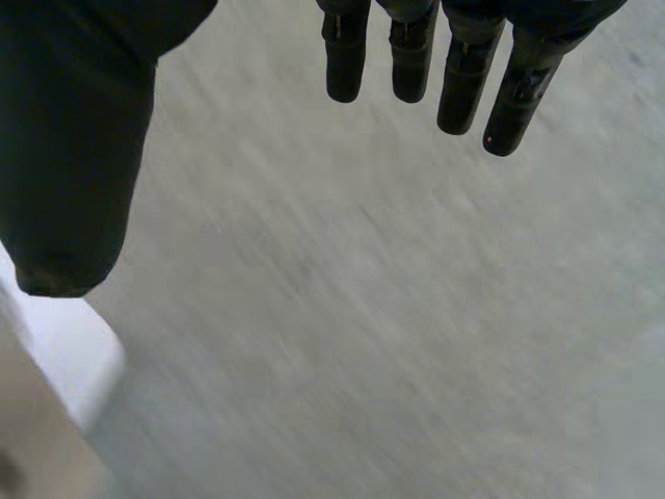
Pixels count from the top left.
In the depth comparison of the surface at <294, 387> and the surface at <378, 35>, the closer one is the surface at <378, 35>.
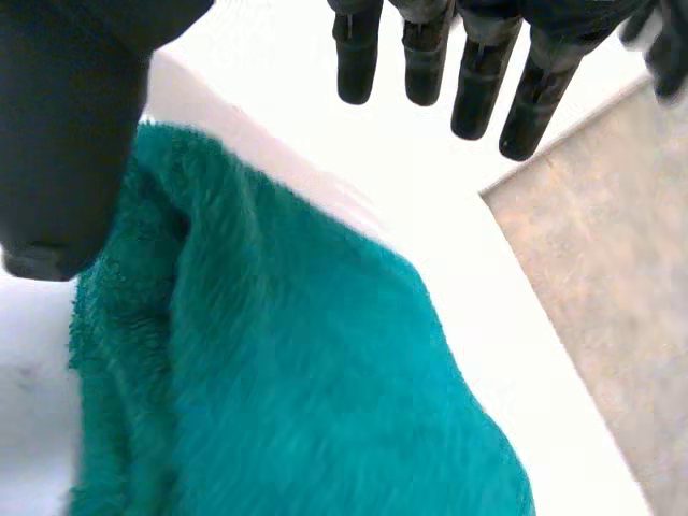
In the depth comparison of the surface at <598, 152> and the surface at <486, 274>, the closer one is the surface at <486, 274>.
